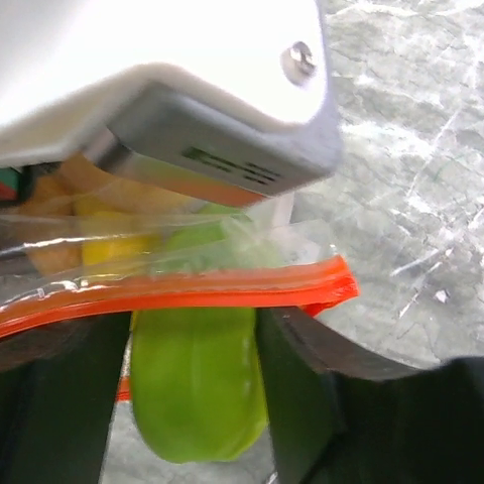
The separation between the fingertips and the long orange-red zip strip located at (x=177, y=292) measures 3.0 cm.
